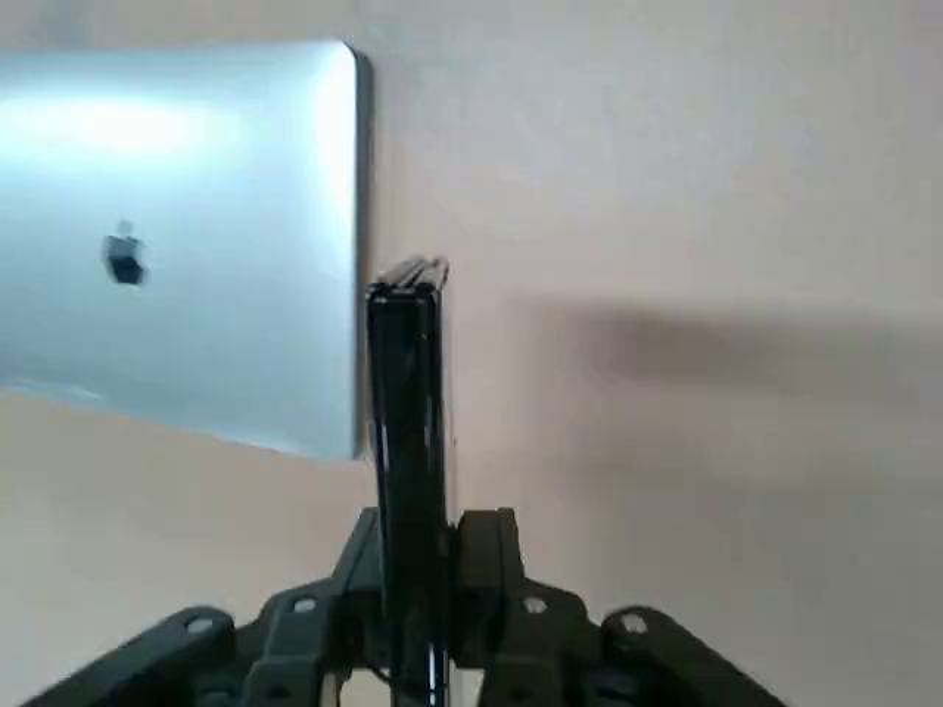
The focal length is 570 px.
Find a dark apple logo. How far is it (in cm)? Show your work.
Pixel: (123, 249)
Opposite edges: (118, 225), (128, 283)
Span in the image = √((128 - 118)² + (283 - 225)²) = 59 px
True span ≈ 3.3 cm
Depth = focal length · true span / span in the image = 570 · 3.3 / 59 = 31.9 cm
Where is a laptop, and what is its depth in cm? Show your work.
Pixel: (181, 183)
Opposite edges: (182, 49), (182, 426)
Span in the image = 426 - 49 = 377 px
True span ≈ 20.7 cm
Depth = focal length · true span / span in the image = 570 · 20.7 / 377 = 31.3 cm
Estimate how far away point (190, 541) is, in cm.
37.3
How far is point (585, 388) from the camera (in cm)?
26.6
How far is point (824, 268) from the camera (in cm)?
22.5
